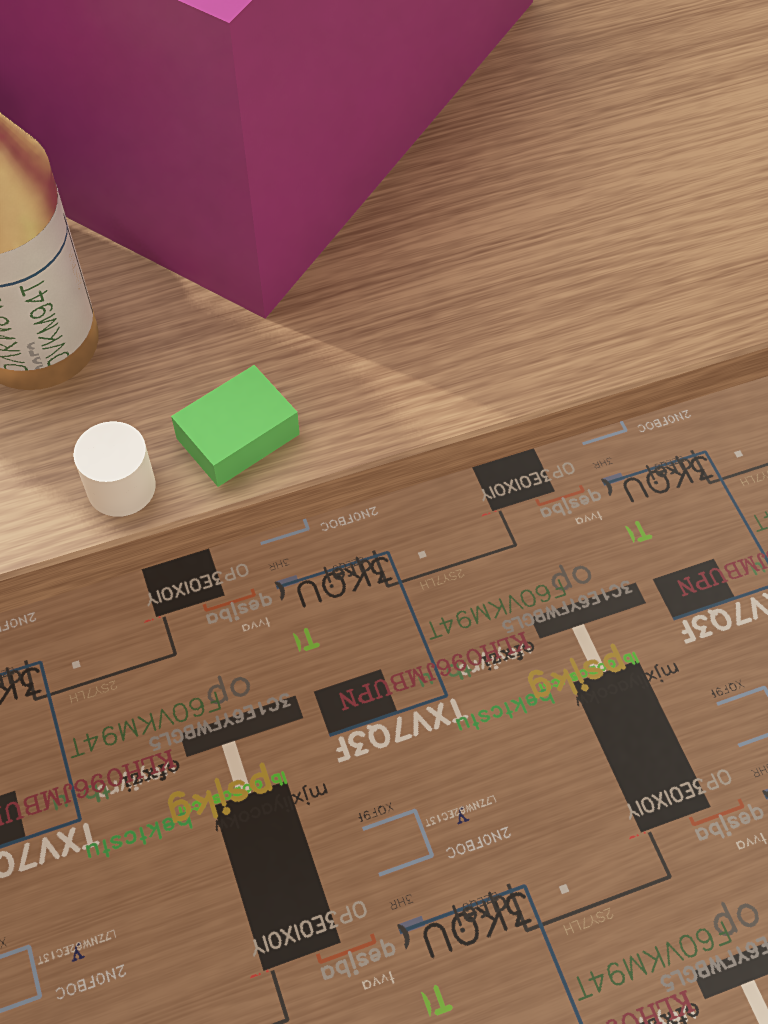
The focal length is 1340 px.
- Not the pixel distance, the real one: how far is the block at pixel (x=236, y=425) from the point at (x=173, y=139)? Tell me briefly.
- 12.2 centimetres or so.
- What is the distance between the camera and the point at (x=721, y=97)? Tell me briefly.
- That's 70.2 centimetres.
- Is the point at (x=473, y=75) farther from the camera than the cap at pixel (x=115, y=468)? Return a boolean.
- True
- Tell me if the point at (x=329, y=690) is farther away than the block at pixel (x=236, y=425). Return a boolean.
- True
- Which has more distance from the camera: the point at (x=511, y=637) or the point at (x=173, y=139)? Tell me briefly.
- The point at (x=511, y=637).
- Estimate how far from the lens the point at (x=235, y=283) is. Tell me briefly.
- About 61.9 centimetres.
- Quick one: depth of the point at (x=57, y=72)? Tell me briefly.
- Maybe 56.7 centimetres.
